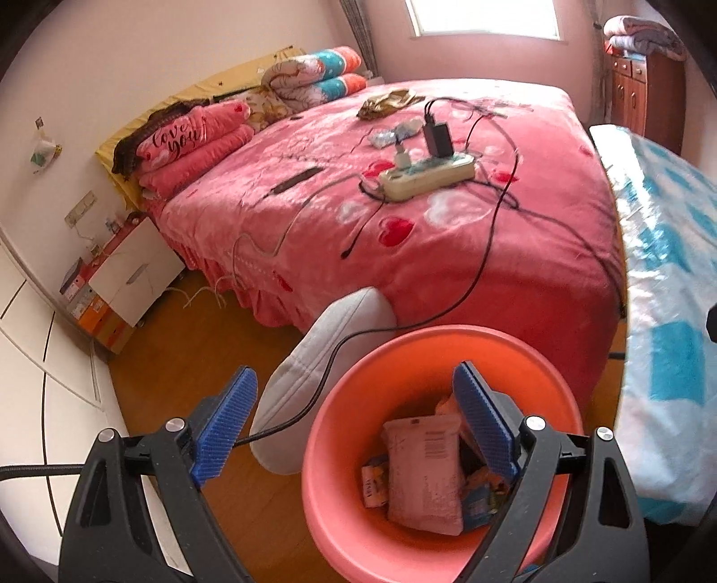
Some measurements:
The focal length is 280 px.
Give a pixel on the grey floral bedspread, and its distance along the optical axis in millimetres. I can't find the grey floral bedspread in this picture.
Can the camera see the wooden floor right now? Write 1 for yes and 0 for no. 1
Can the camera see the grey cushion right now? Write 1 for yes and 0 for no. 1
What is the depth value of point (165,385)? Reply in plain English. Point (165,385) sits about 915 mm away.
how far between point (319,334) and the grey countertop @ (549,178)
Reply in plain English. I don't see the grey countertop anywhere in the frame.
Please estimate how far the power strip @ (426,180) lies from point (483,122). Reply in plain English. 415 mm
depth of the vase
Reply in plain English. I can't answer that: there isn't a vase in the photo.
